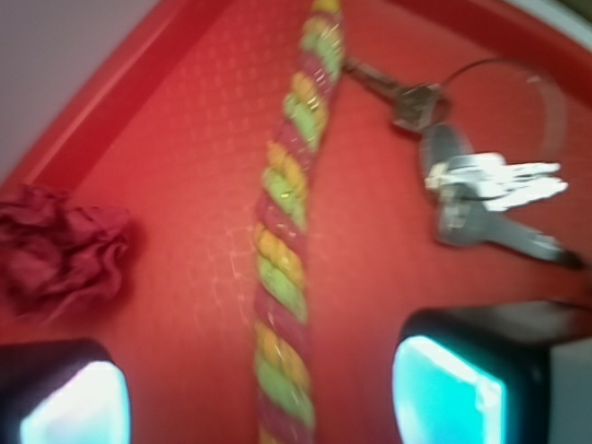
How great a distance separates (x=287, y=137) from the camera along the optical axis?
0.441 feet

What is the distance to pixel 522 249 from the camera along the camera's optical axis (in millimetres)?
139

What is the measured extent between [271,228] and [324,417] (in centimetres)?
6.8

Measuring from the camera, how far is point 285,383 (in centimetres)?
11.6

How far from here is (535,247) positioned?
14.0 cm

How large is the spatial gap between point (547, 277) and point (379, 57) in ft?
0.372

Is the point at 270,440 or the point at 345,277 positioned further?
the point at 345,277

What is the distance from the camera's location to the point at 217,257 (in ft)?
0.449

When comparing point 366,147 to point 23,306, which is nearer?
point 23,306

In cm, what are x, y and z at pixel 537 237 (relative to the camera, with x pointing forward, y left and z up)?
(14.1, -9.3, -0.6)

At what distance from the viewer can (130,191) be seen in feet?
0.465

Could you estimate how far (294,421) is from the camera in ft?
0.371

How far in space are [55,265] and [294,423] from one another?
91 mm

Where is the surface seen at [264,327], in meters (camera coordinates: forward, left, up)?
(0.122, 0.011, -0.036)

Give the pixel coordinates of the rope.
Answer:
(288,268)

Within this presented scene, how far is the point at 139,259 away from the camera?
135mm

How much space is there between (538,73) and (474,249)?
9.1cm

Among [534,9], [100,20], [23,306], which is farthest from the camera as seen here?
[534,9]
